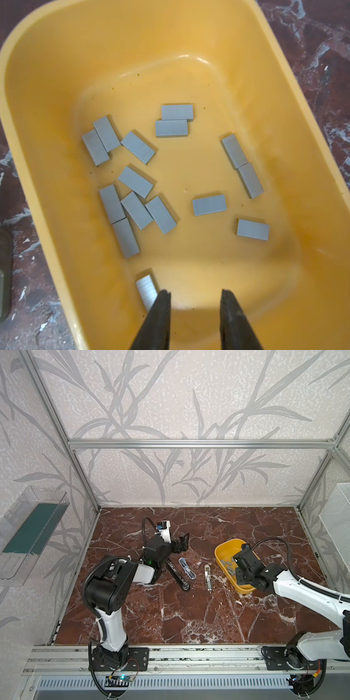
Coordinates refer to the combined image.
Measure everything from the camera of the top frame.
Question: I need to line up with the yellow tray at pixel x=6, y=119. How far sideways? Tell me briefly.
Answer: Roughly 0.098 m left for the yellow tray at pixel x=6, y=119.

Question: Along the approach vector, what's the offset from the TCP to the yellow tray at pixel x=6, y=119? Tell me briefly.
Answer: Close to 0.055 m.

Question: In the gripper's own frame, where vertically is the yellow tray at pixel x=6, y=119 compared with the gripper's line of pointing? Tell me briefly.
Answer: Around 0.063 m up, I think.

